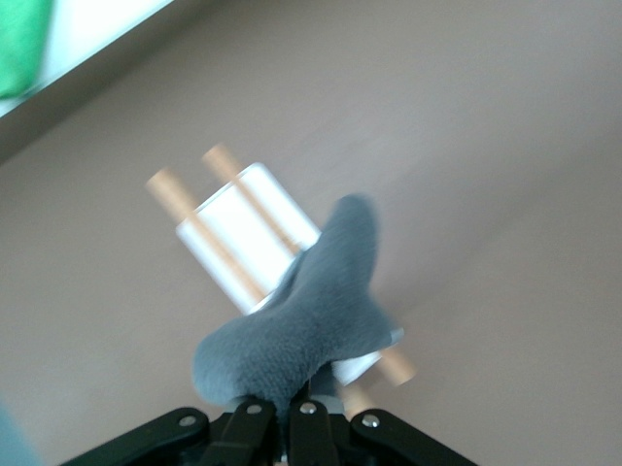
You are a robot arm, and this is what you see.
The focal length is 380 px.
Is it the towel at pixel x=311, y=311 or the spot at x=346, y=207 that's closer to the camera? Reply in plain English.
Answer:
Between the towel at pixel x=311, y=311 and the spot at x=346, y=207, the lens is nearest to the towel at pixel x=311, y=311.
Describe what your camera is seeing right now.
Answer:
Your black gripper is holding a soft blue-grey cloth-like item in front of a white rack with light wooden rods, over a plain grey-beige surface, with something green in the top left corner.
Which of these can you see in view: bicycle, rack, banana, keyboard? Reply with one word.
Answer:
Rack
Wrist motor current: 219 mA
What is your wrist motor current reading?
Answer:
My wrist motor current is 219 mA.
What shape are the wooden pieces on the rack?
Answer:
Long, thin rods
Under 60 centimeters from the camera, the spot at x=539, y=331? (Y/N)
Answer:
Y
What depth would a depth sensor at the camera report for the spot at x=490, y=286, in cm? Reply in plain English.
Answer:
Seen from the camera, the spot at x=490, y=286 lies at a depth of 39.8 centimeters.
